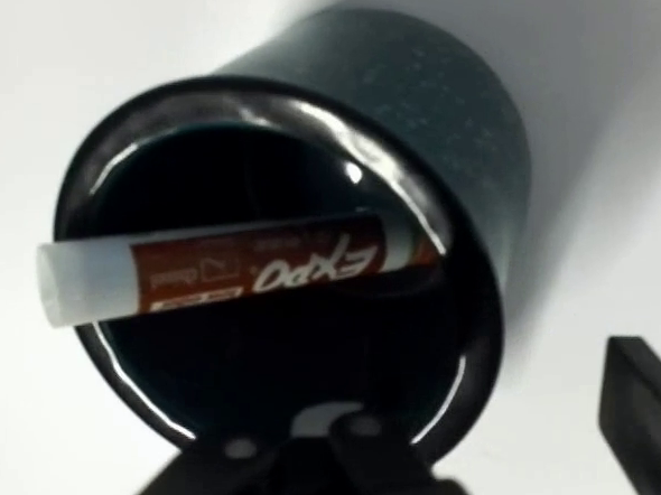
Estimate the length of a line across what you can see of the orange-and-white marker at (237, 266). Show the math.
Real size ≈ 1.6 cm
Opposite edges: (233, 225), (241, 295)
Size in the image = √((241 - 233)² + (295 - 225)²) = 70 px
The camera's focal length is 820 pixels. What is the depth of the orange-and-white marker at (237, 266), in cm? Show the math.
Distance = focal length × real size / size in the image = 820 × 1.6 / 70 = 18.7 cm
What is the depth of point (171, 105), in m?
0.16
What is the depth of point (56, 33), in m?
0.27
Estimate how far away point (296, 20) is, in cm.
24.1
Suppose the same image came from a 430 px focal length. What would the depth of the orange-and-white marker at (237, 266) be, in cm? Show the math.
Distance = focal length × real size / size in the image = 430 × 1.6 / 70 = 9.8 cm
